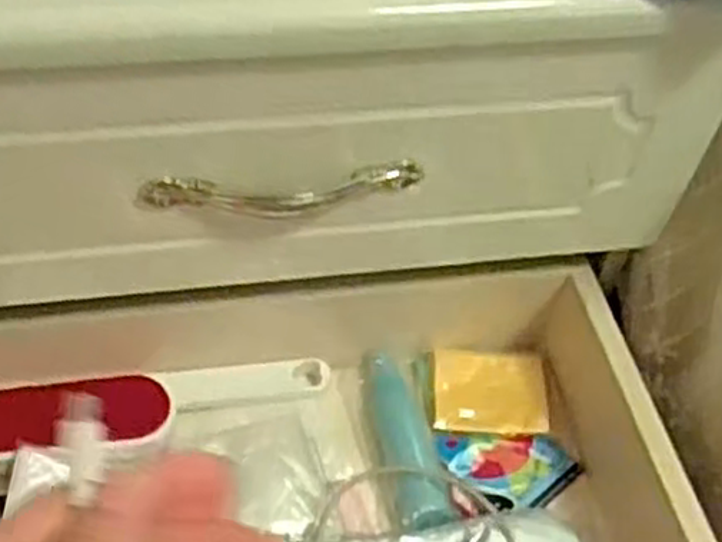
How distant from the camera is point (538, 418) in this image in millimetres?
669

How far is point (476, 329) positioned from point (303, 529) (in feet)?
0.60

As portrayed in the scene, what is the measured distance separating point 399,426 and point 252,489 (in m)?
0.10

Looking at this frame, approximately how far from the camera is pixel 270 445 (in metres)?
0.63

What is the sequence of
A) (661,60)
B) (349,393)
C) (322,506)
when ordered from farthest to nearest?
(349,393)
(322,506)
(661,60)

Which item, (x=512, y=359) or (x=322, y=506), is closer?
(x=322, y=506)

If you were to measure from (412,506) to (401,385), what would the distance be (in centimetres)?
8.8

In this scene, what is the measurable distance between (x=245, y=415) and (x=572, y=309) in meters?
0.22

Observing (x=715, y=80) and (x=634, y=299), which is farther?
(x=634, y=299)

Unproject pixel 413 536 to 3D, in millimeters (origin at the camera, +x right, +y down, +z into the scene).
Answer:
(32, 160, 598)

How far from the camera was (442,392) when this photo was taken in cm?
66.9

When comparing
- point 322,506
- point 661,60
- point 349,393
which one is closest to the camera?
point 661,60

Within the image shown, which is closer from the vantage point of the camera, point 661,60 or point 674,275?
point 661,60

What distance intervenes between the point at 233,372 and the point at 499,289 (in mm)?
186

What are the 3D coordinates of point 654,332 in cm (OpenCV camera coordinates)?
(19.0, 4.0, 65.3)

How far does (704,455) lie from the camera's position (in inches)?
24.31

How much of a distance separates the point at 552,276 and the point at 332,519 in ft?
0.70

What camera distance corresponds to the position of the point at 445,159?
56.9 centimetres

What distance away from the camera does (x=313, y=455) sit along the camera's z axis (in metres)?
0.63

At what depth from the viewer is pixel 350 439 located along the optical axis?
2.108 ft

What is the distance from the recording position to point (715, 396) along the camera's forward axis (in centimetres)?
59.2

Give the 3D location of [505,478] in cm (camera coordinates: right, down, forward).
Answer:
(9.3, 13.3, 64.3)

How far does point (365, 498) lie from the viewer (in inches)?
24.38
